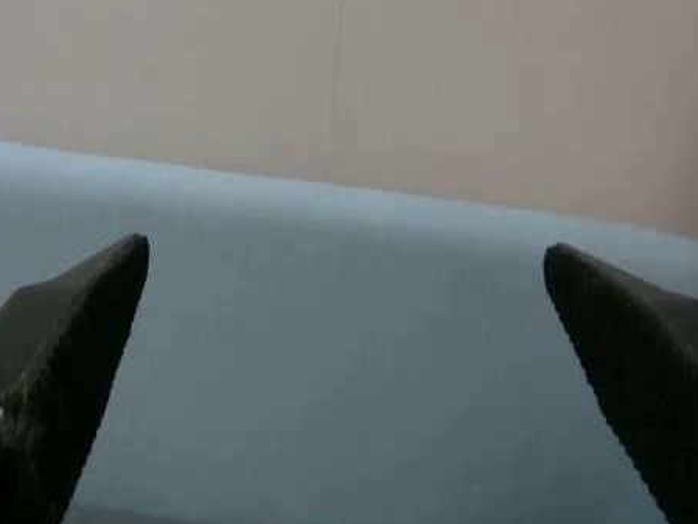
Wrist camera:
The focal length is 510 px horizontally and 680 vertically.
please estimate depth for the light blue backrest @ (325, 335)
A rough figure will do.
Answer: Approximately 40 centimetres.
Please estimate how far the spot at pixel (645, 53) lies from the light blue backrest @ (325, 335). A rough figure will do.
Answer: Roughly 36 centimetres in a straight line.
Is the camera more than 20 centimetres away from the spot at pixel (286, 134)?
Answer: yep
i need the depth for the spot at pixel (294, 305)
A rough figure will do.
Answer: 39 centimetres, roughly.
